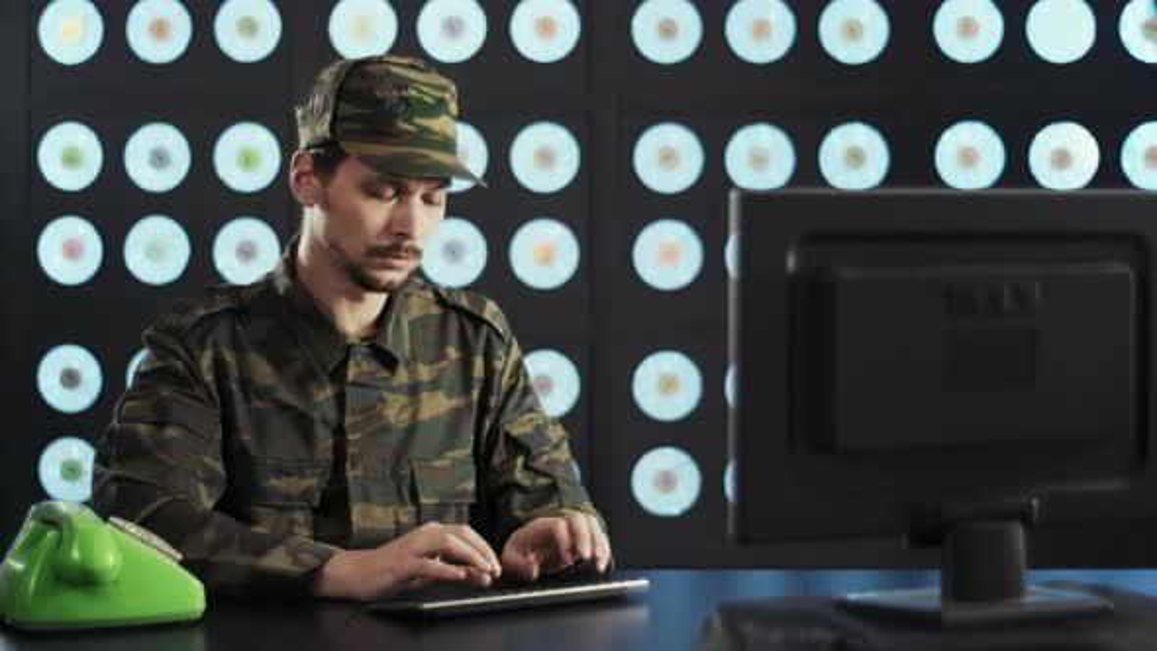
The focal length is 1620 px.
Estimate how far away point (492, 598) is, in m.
1.920
